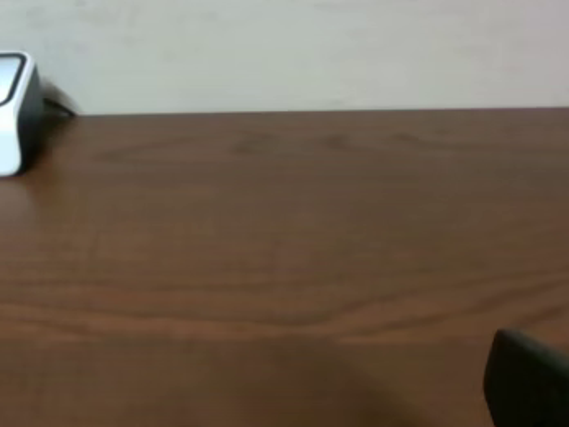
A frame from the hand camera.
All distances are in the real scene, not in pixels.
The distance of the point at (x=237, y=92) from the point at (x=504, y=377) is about 53 cm.
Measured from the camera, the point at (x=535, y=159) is 53 cm away.
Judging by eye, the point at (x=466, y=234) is 42 cm from the camera.
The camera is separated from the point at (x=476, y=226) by 43 cm.
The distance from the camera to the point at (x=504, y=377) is 10 cm.
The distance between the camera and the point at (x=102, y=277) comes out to 36 cm.
